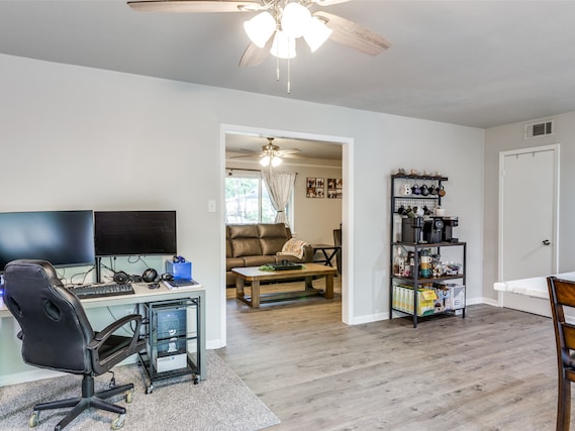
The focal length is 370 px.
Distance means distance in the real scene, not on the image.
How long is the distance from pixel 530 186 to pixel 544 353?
223 centimetres

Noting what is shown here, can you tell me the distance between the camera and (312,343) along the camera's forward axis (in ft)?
11.9

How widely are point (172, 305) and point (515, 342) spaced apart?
326 cm

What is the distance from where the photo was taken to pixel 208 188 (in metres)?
3.44

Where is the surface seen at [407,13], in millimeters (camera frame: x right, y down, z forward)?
(687, -1155, 2143)

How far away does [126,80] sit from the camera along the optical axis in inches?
122

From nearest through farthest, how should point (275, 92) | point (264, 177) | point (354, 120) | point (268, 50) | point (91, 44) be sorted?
point (268, 50)
point (91, 44)
point (275, 92)
point (354, 120)
point (264, 177)

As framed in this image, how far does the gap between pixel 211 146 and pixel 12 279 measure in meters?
1.92

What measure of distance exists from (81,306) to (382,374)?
2.22m

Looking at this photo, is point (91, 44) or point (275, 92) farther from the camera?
point (275, 92)

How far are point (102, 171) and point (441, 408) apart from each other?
304 cm

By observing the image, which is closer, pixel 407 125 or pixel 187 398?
pixel 187 398

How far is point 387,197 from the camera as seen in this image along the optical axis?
4.50 meters

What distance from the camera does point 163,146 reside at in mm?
3244

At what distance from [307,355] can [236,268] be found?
8.03 feet

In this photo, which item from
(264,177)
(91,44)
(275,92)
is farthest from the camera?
(264,177)

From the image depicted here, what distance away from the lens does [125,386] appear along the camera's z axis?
2467 millimetres

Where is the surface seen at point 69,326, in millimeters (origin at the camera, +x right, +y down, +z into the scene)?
(-1164, 592, 1987)

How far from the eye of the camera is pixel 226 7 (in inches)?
63.0

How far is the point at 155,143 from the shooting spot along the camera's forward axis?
10.5 ft

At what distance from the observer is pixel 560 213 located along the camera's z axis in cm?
441

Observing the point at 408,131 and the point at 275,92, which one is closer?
the point at 275,92

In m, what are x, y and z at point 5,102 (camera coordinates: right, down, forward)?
(-2.05, -0.82, 2.71)
